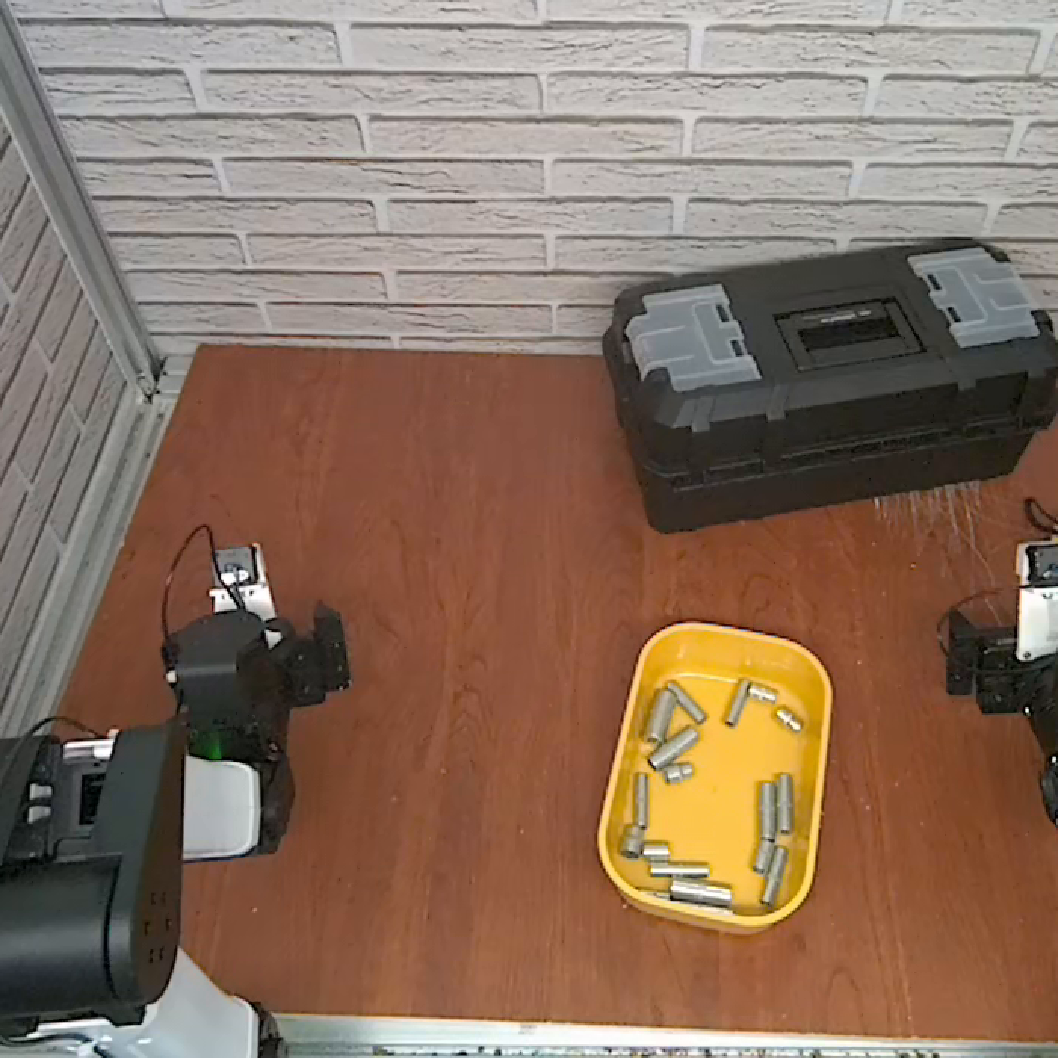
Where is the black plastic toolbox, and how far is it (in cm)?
(767, 395), 97.4 cm
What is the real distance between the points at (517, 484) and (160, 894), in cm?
67.6
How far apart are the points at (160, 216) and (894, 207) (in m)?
0.747
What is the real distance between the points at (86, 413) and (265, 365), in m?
0.192
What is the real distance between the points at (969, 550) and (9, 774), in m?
0.864
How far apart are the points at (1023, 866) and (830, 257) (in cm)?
61.7
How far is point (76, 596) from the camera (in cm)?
109.1
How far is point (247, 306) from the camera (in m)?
1.210
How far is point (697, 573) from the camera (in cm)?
106.6
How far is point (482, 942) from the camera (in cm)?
84.8
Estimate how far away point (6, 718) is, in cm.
100.8
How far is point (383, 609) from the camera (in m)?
1.037
